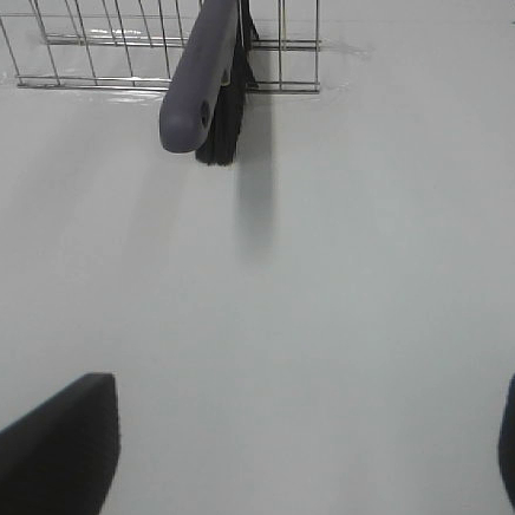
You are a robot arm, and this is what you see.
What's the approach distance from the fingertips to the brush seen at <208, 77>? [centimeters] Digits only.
30.3
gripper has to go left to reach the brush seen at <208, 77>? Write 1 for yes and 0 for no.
1
